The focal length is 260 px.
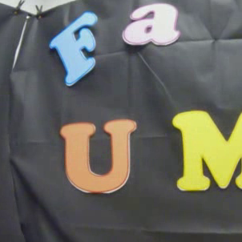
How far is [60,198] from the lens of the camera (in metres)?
1.016

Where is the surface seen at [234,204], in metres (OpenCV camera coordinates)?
(0.372, 0.319, 0.757)

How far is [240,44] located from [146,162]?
1.979 ft

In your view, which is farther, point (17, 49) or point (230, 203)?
point (17, 49)

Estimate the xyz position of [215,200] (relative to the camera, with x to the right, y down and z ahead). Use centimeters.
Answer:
(31.5, 30.4, 79.0)

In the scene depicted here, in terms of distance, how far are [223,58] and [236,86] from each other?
5.03 inches

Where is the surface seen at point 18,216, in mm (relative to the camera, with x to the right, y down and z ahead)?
(-505, 470, 1052)

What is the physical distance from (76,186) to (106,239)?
269mm

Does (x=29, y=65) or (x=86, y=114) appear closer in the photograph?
(x=86, y=114)

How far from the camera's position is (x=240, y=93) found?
2.627 ft

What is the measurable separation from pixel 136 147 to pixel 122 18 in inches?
25.73

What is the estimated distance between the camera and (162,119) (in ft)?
3.025

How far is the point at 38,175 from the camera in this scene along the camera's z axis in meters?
1.064

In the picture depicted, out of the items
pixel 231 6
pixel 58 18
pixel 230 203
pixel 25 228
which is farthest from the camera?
pixel 58 18

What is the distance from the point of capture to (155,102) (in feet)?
3.089

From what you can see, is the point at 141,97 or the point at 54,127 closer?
the point at 141,97

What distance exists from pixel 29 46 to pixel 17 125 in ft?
1.578

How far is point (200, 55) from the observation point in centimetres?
88.6

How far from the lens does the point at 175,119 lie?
895 millimetres

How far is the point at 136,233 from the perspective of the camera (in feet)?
2.875

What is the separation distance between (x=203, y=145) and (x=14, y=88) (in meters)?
0.927

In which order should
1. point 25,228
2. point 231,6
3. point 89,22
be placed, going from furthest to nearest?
point 89,22
point 25,228
point 231,6

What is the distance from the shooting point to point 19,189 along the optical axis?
1083 mm
